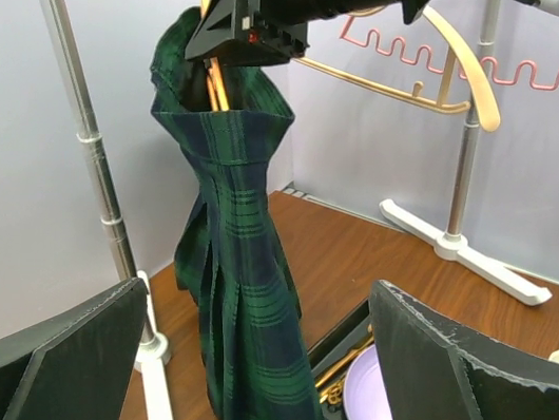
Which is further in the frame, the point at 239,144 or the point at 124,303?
the point at 239,144

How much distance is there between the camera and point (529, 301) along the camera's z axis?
655 mm

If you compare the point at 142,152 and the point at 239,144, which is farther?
the point at 142,152

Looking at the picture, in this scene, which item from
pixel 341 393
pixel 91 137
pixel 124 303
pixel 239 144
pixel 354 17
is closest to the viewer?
pixel 124 303

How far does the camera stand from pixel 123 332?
12.5cm

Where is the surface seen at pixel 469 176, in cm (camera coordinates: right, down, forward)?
(32.5, -5.6, 69.9)

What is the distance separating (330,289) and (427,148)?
33.8 centimetres

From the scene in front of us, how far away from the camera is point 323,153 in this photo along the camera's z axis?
38.83 inches

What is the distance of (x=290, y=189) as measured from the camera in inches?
42.49

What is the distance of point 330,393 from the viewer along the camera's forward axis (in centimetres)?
54.5

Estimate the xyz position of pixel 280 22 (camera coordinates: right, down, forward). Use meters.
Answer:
(0.000, -0.153, 0.340)

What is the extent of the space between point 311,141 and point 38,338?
36.69 inches

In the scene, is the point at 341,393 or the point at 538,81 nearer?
the point at 341,393

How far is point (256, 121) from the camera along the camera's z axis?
0.308 metres

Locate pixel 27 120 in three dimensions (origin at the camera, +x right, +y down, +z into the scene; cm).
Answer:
(-34.6, -12.2, 56.3)

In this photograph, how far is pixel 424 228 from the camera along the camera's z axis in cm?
82.6

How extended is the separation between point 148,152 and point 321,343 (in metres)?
0.438

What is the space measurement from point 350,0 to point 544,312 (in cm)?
60.0

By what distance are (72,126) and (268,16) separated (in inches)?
16.32

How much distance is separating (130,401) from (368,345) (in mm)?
351

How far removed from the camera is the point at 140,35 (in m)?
0.659

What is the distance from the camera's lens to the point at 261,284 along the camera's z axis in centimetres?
34.5

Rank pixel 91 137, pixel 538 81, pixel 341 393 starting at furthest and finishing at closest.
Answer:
pixel 538 81, pixel 341 393, pixel 91 137
